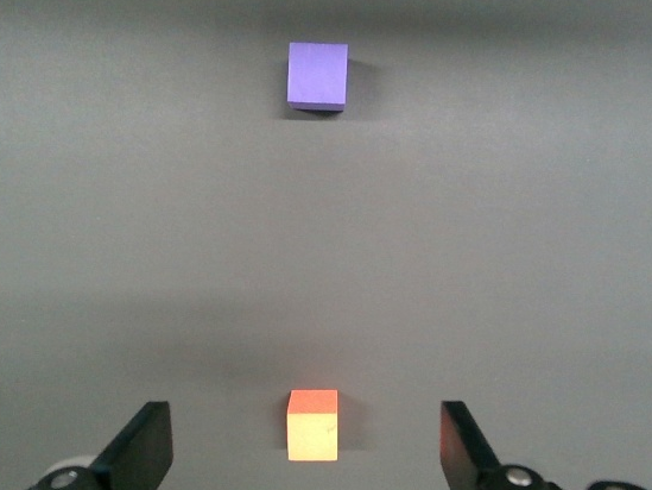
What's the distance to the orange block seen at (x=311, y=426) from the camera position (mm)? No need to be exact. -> 552
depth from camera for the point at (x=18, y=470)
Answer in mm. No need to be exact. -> 626
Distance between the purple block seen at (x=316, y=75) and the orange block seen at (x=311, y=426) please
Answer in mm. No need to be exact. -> 404
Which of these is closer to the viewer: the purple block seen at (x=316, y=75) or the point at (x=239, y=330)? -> purple block seen at (x=316, y=75)
